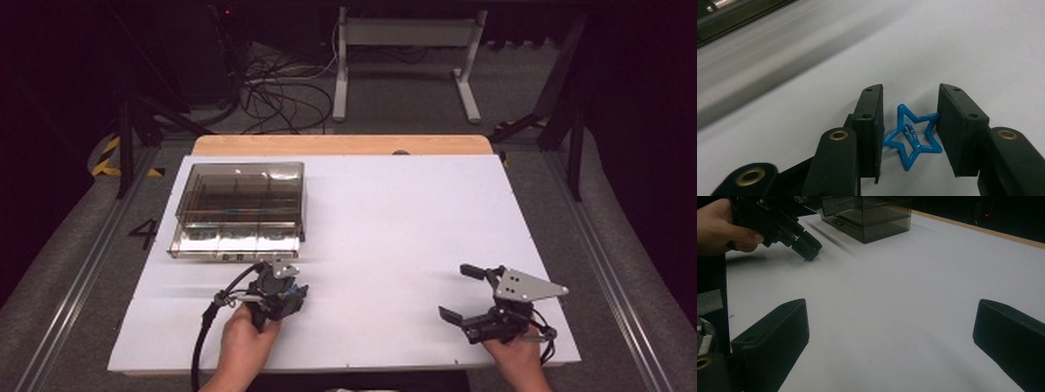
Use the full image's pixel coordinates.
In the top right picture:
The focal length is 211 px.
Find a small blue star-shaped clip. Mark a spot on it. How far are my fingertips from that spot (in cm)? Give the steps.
Where the fingertips would meet: at (915, 115), depth ≈ 11.2 cm
Small blue star-shaped clip: at (908, 131), depth ≈ 11.0 cm
Ahead = object depth - fingertip depth = 11.0 - 11.2 = -0.2 cm
Right of the fingertips ≈ -0.4 cm
Down from the fingertips ≈ 0.8 cm
Total distance = sqrt(ahead^2 + right^2 + down^2) = sqrt((-0.2)^2 + (-0.4)^2 + 0.8^2) = 0.9 cm
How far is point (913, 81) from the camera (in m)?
0.121
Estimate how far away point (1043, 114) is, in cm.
11.5
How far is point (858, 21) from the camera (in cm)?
13.5
